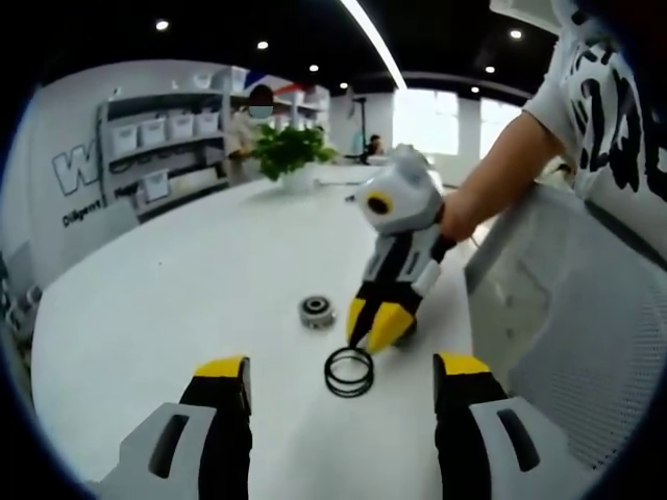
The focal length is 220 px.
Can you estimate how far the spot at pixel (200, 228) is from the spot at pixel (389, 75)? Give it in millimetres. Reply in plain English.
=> Straight-line distance, the spot at pixel (389, 75) to the spot at pixel (200, 228): 5017 millimetres.
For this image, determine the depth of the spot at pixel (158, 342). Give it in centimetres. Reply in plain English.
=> The z-distance from the camera to the spot at pixel (158, 342) is 20 centimetres.
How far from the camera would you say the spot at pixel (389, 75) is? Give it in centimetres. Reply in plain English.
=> In this image, the depth of the spot at pixel (389, 75) is roughly 351 centimetres.
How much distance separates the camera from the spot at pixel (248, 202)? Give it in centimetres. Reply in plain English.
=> In camera coordinates, the spot at pixel (248, 202) has a depth of 81 centimetres.
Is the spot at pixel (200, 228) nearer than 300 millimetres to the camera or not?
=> no
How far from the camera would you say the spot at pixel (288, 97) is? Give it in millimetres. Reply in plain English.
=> The spot at pixel (288, 97) appears at a camera distance of 2947 millimetres.
